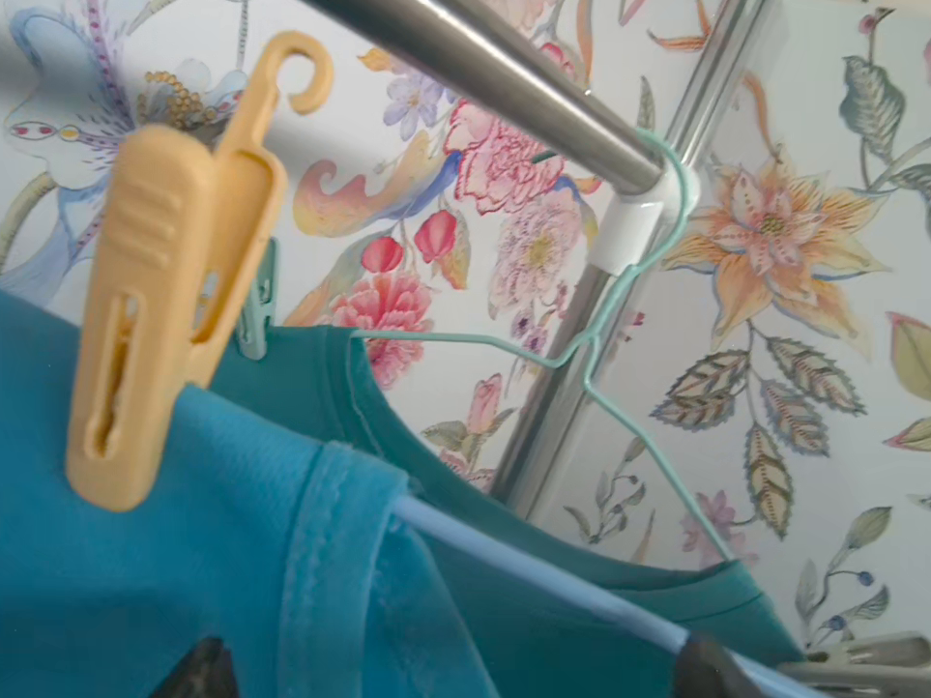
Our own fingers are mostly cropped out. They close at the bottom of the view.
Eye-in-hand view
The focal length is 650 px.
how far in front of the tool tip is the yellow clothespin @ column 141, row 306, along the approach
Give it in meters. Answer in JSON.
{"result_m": 0.024}

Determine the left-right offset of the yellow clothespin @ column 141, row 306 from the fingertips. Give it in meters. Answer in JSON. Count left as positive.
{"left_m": 0.047}

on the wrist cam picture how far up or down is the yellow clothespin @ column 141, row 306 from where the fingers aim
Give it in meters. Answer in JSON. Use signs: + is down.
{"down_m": -0.045}

